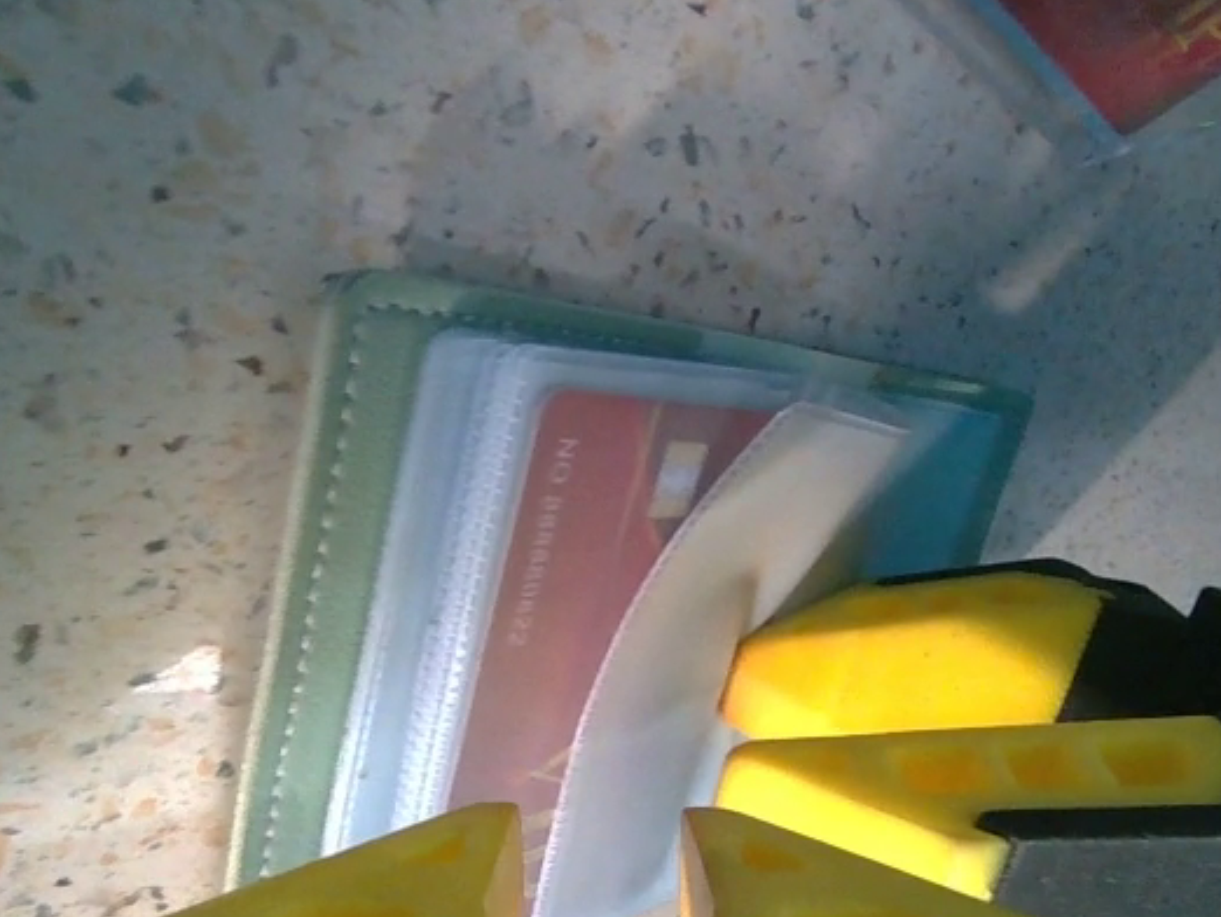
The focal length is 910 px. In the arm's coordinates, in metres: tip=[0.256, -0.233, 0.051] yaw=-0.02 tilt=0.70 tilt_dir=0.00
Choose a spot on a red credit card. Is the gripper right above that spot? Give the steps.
Red credit card: pixel (599, 557)
Spot straight below the gripper: (454, 721)
Error right in the image ~ 0.023 m
Error up in the image ~ 0.015 m
Image right, in the arm's axes = (cos(yaw), sin(yaw)) = (cos(-0.02), sin(-0.02)) = (1.000, -0.020)
Image up, in the arm's axes = (-sin(yaw), cos(yaw)) = (0.020, 1.000)
Move = error right * image right + error up * image up = 0.023 * (1.000, -0.020) + 0.015 * (0.020, 1.000) = (0.023, 0.015) m
Goal = tip + move = (0.256, -0.233) + (0.023, 0.015) = (0.279, -0.218) m
Length of the move = sqrt(0.023**2 + 0.015**2) = 0.027 m
Lined up (within 0.02 m)? 0.027 >= 0.02, so no
